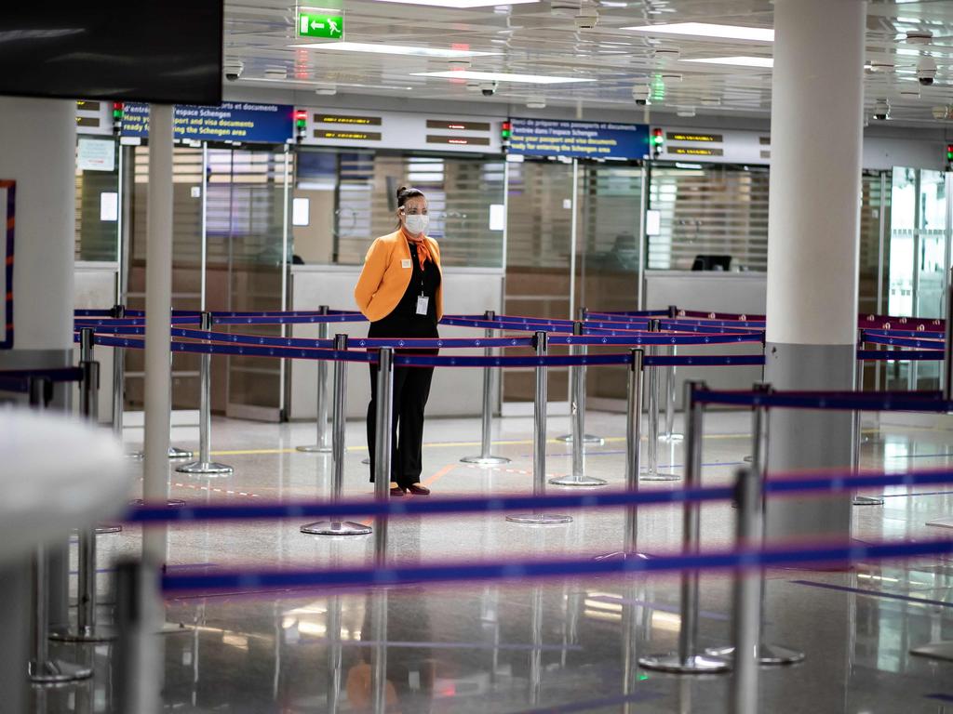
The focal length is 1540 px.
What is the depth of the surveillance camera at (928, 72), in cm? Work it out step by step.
Opposite edges: (927, 54), (927, 86)
Actual size: about 26.4 cm
Apparent size = 86 - 54 = 32 px
Depth = focal length * actual size / apparent size = 1540 * 26.4 / 32 = 1270.5 cm
